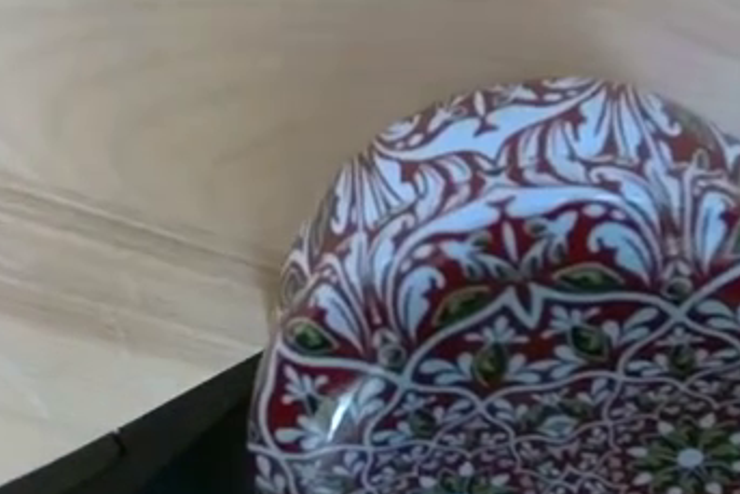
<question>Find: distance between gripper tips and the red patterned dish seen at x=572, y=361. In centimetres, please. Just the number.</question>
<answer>4.6</answer>
